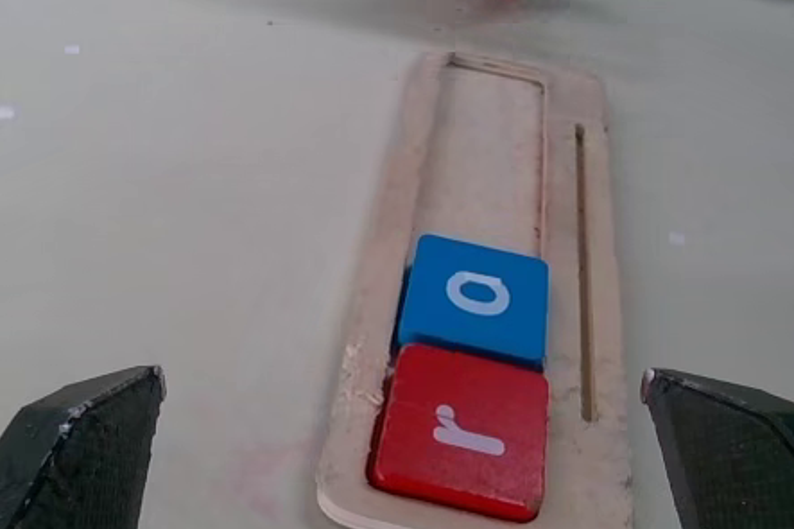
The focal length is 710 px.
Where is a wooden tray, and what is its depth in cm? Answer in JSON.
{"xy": [497, 164], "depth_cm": 19.7}
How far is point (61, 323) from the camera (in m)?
0.156
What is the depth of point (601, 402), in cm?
14.9
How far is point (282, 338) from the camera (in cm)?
16.0
